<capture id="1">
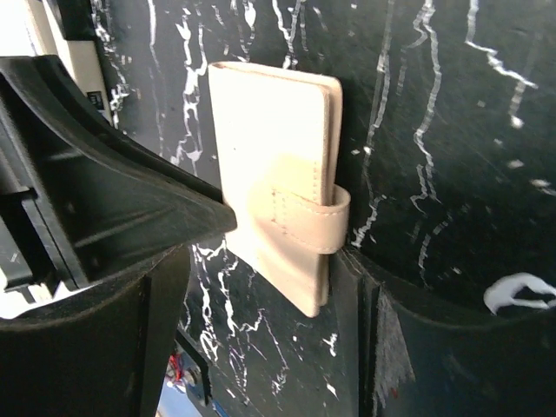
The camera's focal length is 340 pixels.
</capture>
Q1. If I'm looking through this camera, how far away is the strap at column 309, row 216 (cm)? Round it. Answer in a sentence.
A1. From the viewpoint of this photo, the strap at column 309, row 216 is 13cm away.

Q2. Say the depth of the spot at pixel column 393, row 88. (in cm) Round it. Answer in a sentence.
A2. Along the camera's viewing axis, the spot at pixel column 393, row 88 is 11cm out.

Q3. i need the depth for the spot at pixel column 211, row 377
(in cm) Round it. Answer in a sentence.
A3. The distance from the camera to the spot at pixel column 211, row 377 is 34cm.

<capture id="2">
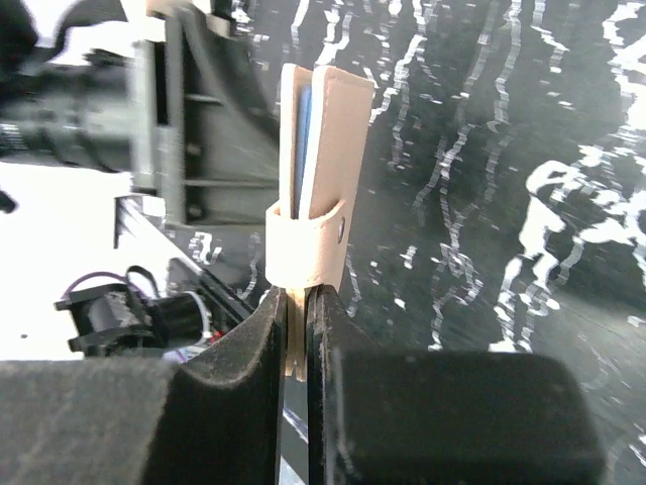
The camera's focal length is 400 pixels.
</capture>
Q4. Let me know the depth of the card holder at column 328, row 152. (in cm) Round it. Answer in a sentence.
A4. Relative to the camera, the card holder at column 328, row 152 sits at a depth of 12cm.

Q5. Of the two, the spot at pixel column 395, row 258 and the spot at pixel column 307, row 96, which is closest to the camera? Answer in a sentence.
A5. Of the spot at pixel column 395, row 258 and the spot at pixel column 307, row 96, the lower depth value goes to the spot at pixel column 307, row 96.

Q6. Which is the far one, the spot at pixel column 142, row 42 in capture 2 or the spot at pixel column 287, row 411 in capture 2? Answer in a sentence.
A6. Comparing how far the spot at pixel column 142, row 42 in capture 2 and the spot at pixel column 287, row 411 in capture 2 are from the camera, the farther is the spot at pixel column 287, row 411 in capture 2.

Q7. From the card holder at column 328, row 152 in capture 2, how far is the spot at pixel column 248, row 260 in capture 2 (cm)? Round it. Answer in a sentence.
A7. distance from the card holder at column 328, row 152 in capture 2 to the spot at pixel column 248, row 260 in capture 2 is roughly 30cm

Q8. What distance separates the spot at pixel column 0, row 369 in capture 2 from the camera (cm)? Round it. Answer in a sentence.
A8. The range from the camera to the spot at pixel column 0, row 369 in capture 2 is 3cm.

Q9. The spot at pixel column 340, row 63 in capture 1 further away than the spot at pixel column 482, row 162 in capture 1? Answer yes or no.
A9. Yes.

